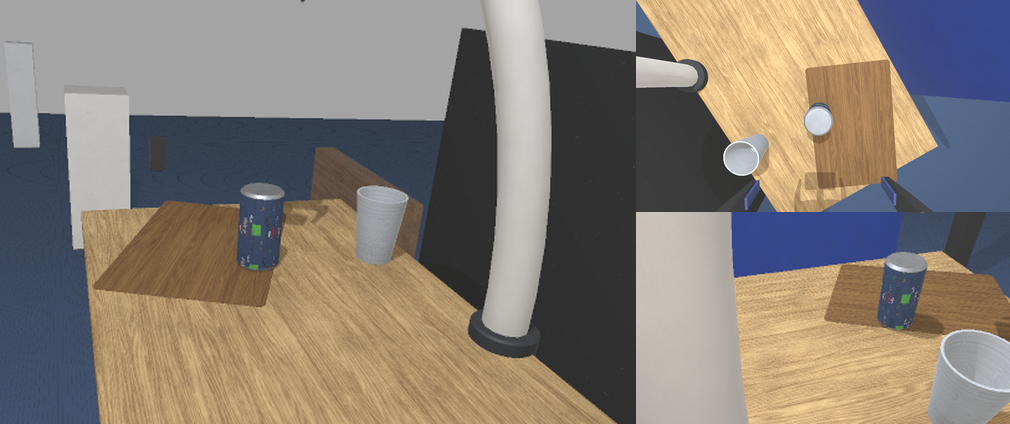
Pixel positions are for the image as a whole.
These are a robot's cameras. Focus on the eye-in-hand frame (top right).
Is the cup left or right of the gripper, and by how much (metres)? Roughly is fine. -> Left by 0.20 metres.
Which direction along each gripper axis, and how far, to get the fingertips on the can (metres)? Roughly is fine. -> Left by 0.00 metres, up by 0.00 metres, forward by 0.27 metres.
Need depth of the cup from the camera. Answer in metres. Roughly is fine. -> 0.49 metres.
